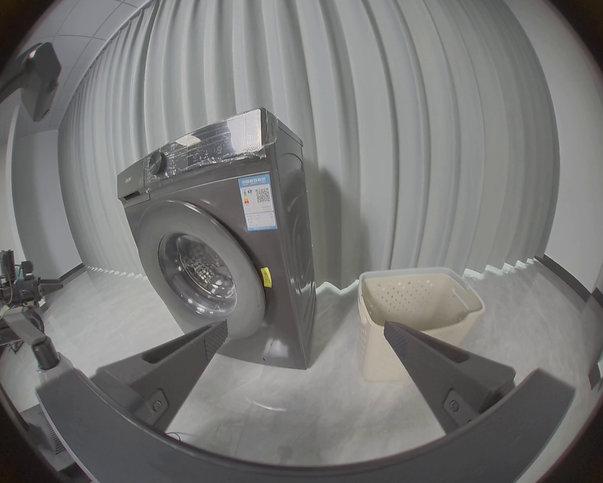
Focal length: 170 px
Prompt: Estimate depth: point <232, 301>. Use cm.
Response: 53.5

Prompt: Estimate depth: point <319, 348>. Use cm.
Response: 67.8

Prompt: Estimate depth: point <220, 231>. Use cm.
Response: 36.9

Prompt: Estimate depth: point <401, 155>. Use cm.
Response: 70.2

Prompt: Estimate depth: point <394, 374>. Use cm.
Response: 45.5

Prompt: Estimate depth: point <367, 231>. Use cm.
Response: 90.0

